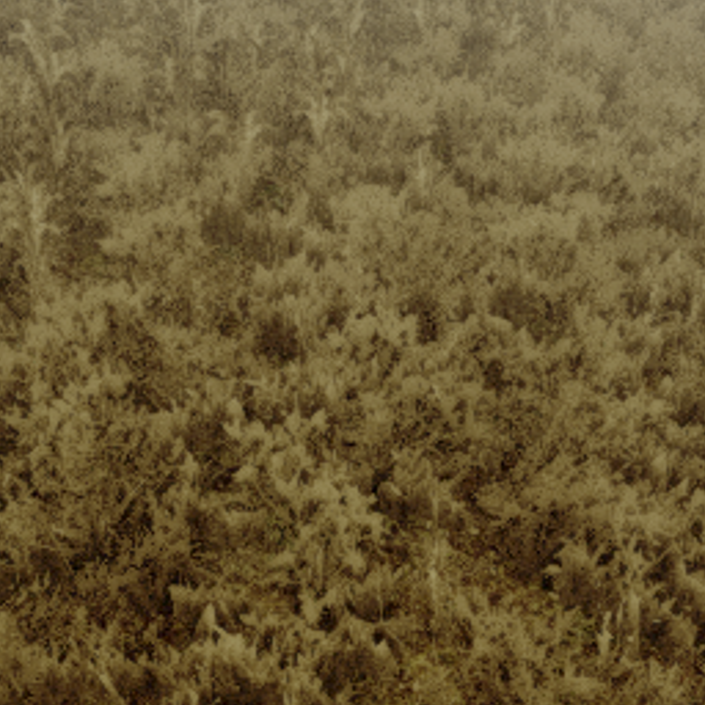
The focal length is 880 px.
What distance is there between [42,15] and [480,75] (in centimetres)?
381

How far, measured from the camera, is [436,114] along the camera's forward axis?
760cm

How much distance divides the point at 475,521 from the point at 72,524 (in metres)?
1.78

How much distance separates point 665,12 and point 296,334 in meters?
7.71

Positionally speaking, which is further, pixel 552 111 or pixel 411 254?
pixel 552 111

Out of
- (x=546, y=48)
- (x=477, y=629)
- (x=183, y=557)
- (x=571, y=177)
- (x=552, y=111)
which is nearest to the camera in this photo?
(x=477, y=629)

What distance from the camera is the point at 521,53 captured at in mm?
8192

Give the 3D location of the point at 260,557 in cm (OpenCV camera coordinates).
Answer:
(-42, 96, 401)

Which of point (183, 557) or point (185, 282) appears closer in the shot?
point (183, 557)

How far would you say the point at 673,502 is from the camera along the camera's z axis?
405cm

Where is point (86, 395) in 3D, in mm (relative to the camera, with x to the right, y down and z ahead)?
(-1243, 214, 4149)

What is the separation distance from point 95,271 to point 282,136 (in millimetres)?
2115

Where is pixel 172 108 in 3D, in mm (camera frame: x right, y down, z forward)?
(-1370, -1828, 6899)

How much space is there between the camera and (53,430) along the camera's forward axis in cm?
401

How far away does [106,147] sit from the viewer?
641cm

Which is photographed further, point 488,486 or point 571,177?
point 571,177

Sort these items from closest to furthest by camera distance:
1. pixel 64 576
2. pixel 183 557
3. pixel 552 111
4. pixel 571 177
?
pixel 183 557 → pixel 64 576 → pixel 571 177 → pixel 552 111

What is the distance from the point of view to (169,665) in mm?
3337

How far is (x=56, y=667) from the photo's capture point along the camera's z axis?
10.9ft

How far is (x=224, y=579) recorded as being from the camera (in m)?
3.78

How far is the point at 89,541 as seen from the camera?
152 inches

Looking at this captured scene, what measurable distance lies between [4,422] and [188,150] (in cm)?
271

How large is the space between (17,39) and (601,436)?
6.11 meters
